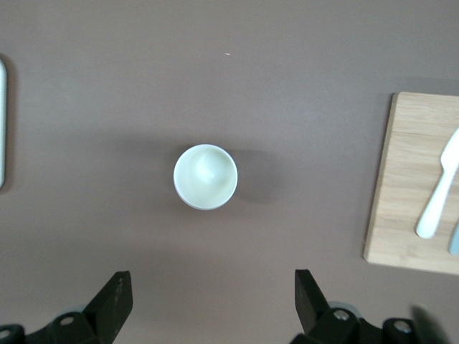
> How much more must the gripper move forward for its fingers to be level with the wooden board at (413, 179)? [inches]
8.2 in
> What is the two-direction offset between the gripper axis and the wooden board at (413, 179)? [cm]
25.8 cm to the right and 2.7 cm up
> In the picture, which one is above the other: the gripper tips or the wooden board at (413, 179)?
the wooden board at (413, 179)
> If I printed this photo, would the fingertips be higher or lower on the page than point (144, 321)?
higher
